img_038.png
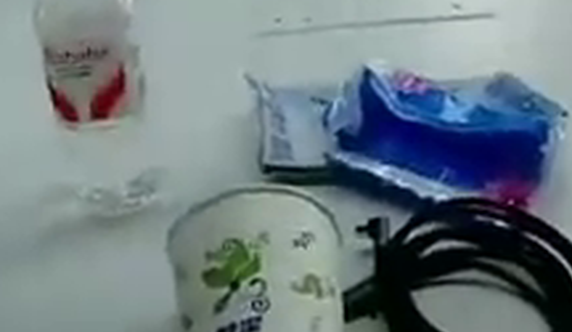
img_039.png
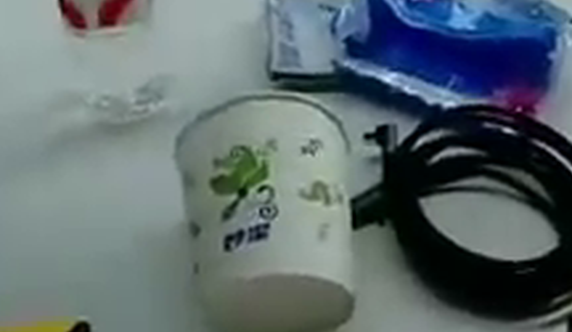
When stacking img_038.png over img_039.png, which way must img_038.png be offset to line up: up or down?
up
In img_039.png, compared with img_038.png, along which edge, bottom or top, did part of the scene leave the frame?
top
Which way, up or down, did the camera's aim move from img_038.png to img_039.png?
down
